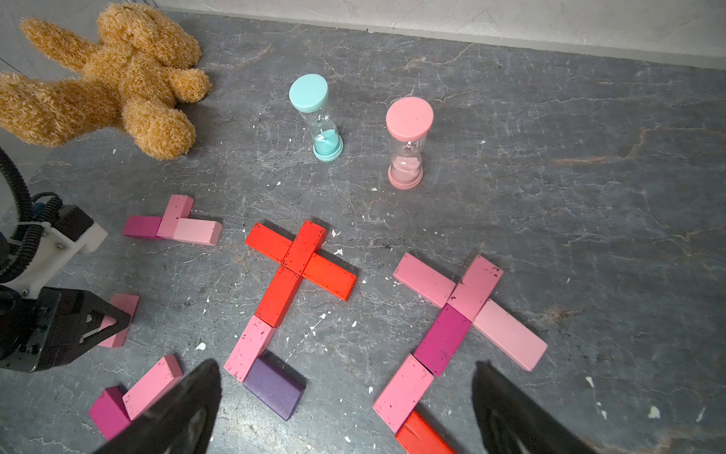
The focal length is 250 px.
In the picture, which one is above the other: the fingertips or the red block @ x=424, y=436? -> the fingertips
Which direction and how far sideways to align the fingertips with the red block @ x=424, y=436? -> right by 6.7 centimeters
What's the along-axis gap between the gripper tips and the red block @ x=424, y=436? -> 6.6 centimeters
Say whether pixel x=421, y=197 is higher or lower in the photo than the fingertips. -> higher
